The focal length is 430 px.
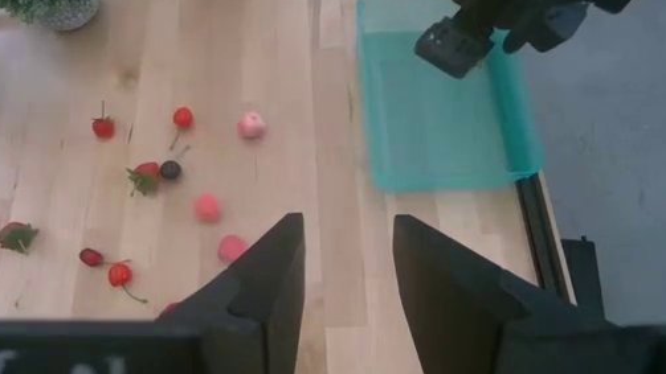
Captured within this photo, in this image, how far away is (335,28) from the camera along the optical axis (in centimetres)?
60.6

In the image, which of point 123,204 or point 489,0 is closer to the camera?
point 489,0

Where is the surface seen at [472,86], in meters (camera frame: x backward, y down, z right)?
(-0.586, -0.135, 0.185)

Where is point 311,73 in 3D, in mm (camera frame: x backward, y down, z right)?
(-580, -155, -29)

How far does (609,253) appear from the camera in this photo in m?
1.410

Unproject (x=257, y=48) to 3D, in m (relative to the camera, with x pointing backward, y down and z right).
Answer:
(-0.587, -0.194, -0.106)

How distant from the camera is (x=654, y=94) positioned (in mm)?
1619

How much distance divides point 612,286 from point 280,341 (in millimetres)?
1584

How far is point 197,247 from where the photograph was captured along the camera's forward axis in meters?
0.493

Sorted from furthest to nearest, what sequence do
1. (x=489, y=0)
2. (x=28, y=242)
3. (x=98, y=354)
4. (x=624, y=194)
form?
(x=624, y=194) → (x=28, y=242) → (x=489, y=0) → (x=98, y=354)

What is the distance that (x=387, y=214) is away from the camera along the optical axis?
521mm

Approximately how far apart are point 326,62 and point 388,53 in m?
0.088

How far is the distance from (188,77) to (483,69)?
402 millimetres

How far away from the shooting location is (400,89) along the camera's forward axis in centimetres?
57.9

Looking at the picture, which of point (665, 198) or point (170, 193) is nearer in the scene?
point (170, 193)

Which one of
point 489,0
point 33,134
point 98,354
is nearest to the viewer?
point 98,354

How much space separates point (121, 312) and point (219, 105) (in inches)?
10.93

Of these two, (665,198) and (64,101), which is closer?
(64,101)

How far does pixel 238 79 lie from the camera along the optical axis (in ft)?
1.869

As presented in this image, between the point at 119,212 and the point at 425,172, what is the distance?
376mm

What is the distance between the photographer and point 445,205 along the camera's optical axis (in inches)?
20.85

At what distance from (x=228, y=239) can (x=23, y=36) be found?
432 millimetres

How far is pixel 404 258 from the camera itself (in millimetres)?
98
